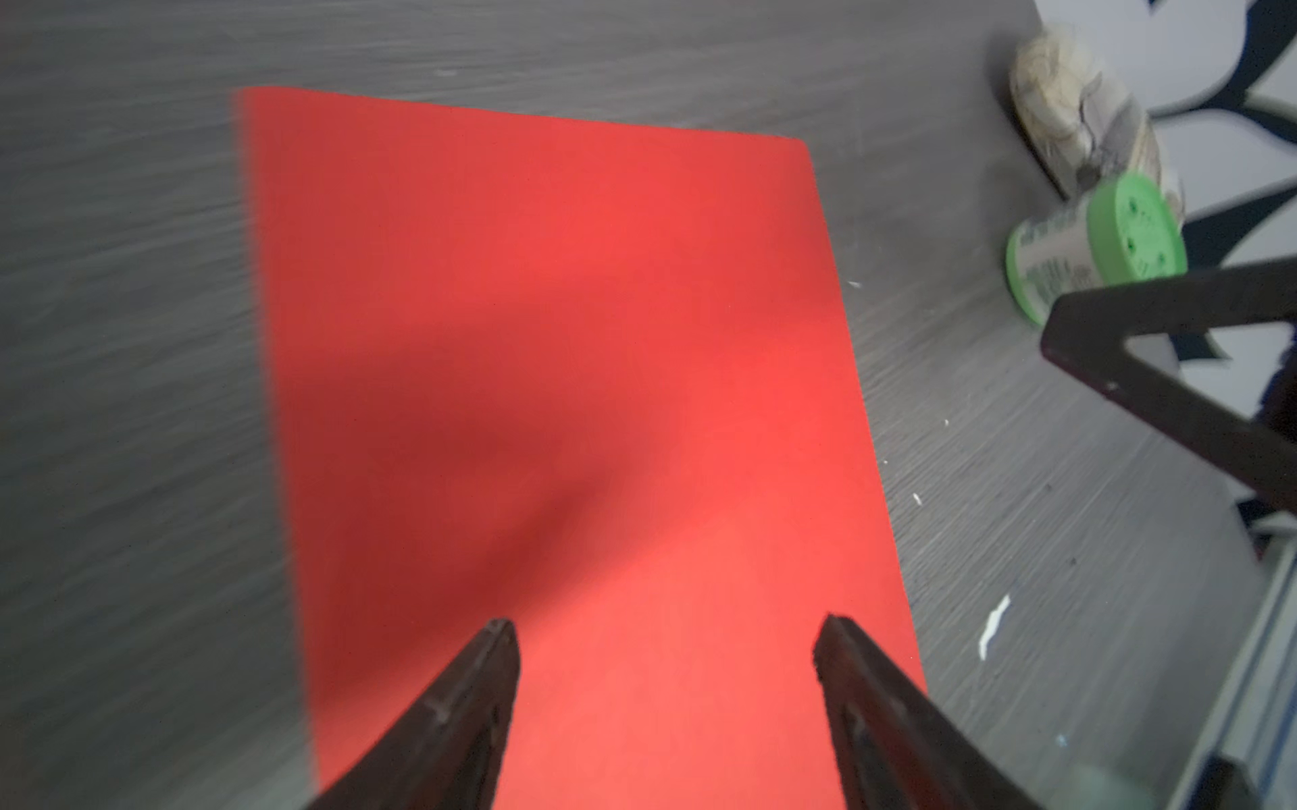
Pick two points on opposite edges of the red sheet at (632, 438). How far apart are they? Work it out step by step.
Real span ~ 20.8 cm
Opposite edges: (283, 477), (865, 413)
Span in pixels = sqrt((865 - 283)**2 + (477 - 413)**2) = 586 px
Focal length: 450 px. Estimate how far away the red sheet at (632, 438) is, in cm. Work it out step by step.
Distance from the camera = focal length * real span / span in pixels = 450 * 20.8 / 586 = 16.0 cm
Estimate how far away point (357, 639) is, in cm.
11.8
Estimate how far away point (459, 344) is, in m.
0.14
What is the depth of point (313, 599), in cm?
11.5
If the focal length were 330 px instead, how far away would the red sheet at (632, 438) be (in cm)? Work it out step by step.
Distance from the camera = focal length * real span / span in pixels = 330 * 20.8 / 586 = 11.7 cm
